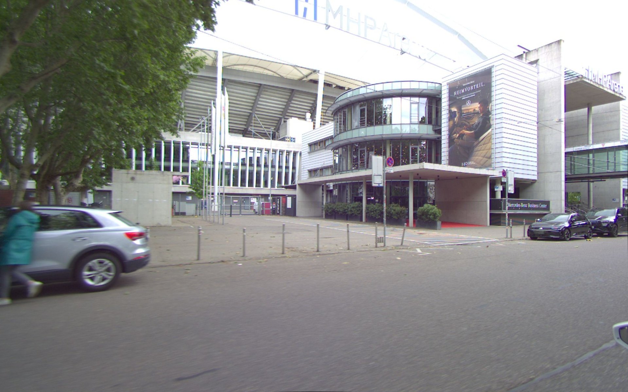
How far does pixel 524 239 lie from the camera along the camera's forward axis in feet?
51.4

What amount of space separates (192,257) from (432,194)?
29.9 m

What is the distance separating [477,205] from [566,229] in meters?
11.8

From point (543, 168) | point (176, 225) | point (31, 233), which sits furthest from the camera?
point (543, 168)

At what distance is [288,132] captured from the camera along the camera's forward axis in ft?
237

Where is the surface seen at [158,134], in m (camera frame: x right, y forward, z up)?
(-11.85, 24.14, 4.64)

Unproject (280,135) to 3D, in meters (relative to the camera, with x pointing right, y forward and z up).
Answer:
(-8.35, 75.78, 14.18)

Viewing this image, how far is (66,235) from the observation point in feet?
18.8

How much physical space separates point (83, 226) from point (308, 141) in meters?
53.3

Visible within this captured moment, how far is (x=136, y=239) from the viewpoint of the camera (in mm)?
6424

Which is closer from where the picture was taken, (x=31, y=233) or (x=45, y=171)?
(x=31, y=233)

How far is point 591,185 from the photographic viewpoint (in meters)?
40.8

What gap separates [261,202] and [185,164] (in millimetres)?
23837

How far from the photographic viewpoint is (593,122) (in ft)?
134

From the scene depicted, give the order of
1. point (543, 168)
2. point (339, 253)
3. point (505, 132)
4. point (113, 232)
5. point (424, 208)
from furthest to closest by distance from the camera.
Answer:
point (543, 168)
point (505, 132)
point (424, 208)
point (339, 253)
point (113, 232)

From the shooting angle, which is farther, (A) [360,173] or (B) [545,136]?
(B) [545,136]

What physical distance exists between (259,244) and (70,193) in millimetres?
32288

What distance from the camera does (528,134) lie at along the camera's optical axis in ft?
100

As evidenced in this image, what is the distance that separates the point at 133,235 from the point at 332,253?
21.6 ft

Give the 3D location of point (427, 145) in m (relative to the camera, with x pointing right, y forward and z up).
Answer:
(12.47, 36.12, 5.75)

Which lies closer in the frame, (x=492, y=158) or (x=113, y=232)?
(x=113, y=232)

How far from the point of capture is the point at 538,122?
32.6m

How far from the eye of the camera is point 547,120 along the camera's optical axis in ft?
105
